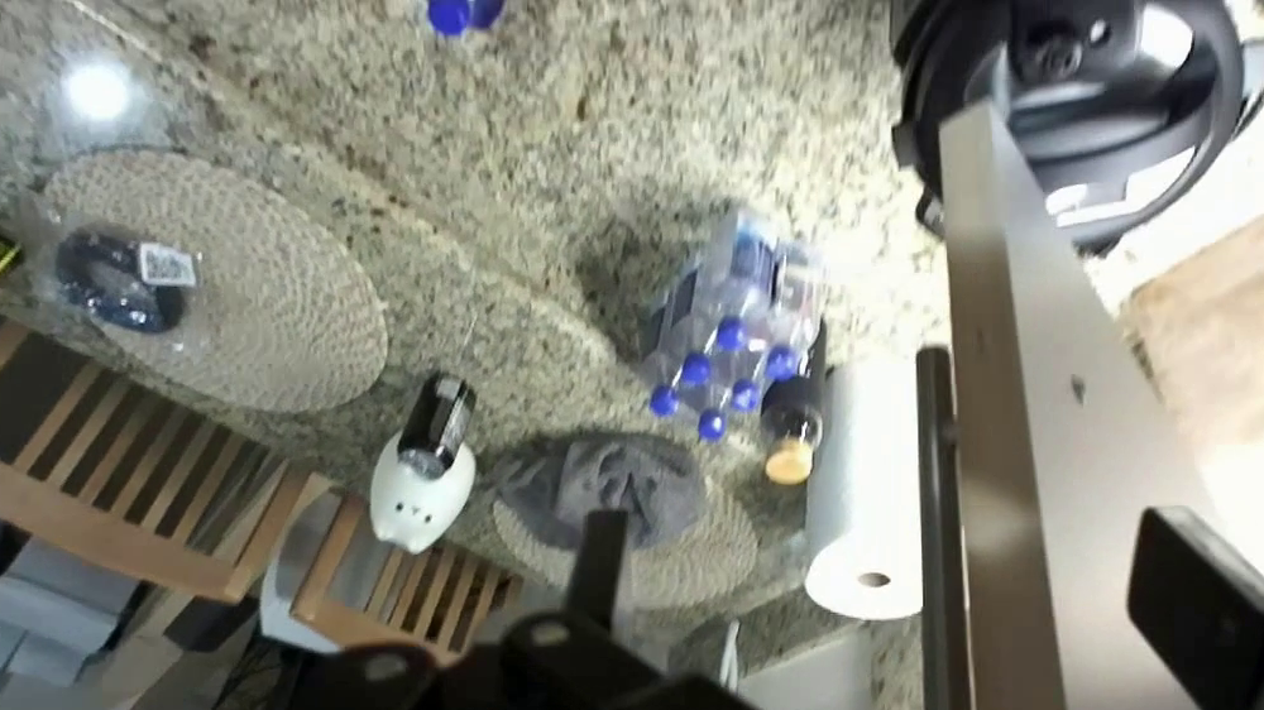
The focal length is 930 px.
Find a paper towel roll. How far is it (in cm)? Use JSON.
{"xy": [863, 528], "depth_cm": 102.9}
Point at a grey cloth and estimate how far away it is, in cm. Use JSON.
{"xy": [593, 471], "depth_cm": 115.2}
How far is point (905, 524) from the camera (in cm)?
103.4
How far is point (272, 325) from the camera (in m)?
1.072
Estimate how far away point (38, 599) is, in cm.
356.8
